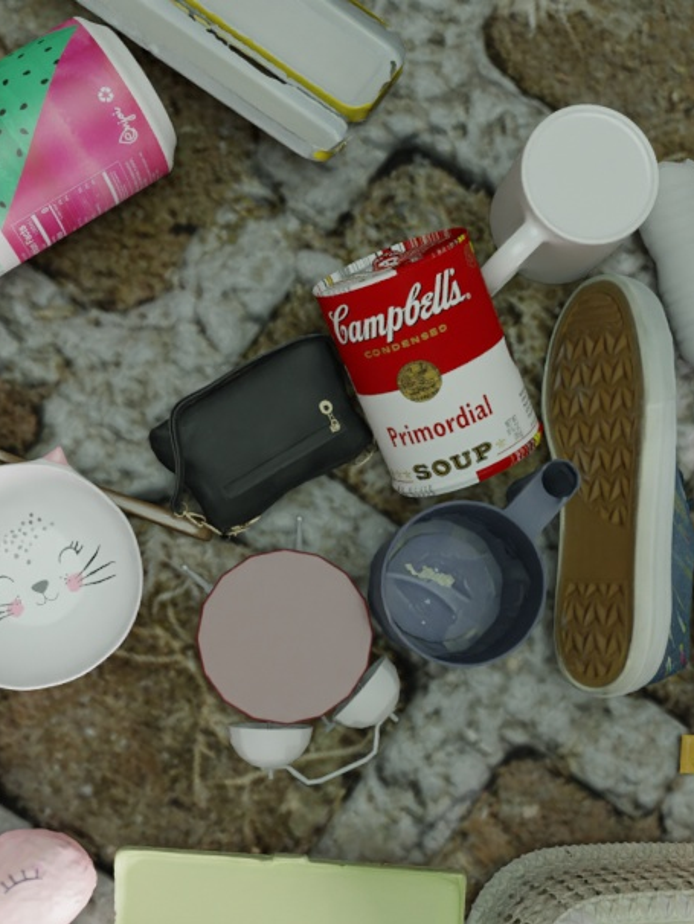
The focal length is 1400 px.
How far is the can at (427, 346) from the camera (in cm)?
73.8
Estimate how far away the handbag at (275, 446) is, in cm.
75.5
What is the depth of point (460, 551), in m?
0.70
